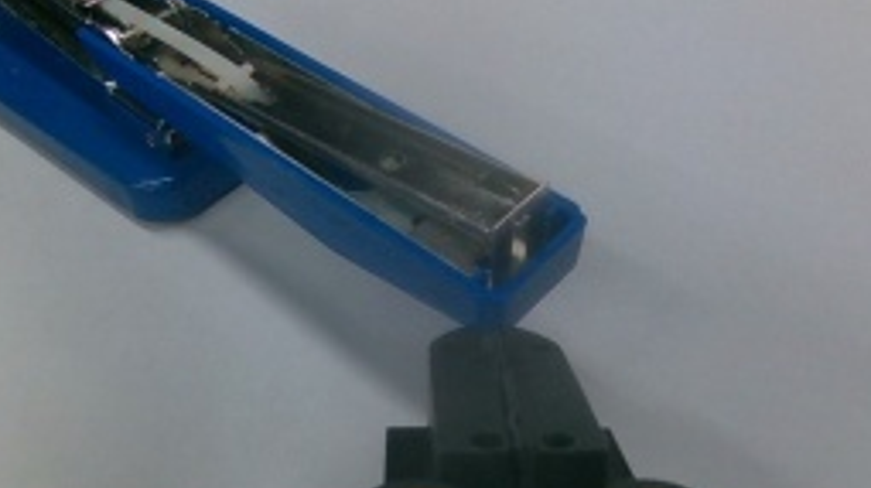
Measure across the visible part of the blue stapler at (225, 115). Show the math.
Actual size ≈ 4.5 cm
Opposite edges: (168, 219), (268, 37)
Size in pixels = √((268 − 168)² + (219 − 37)²) = 208 px
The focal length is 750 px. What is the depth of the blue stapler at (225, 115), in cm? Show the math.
Distance from the camera = focal length × actual size ÷ size in pixels = 750 × 4.5 ÷ 208 = 16.2 cm
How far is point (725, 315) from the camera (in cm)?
14.8
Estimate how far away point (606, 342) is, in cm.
14.5
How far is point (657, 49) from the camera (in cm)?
19.8
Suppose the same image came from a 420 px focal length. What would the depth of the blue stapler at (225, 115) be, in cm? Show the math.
Distance from the camera = focal length × actual size ÷ size in pixels = 420 × 4.5 ÷ 208 = 9.1 cm
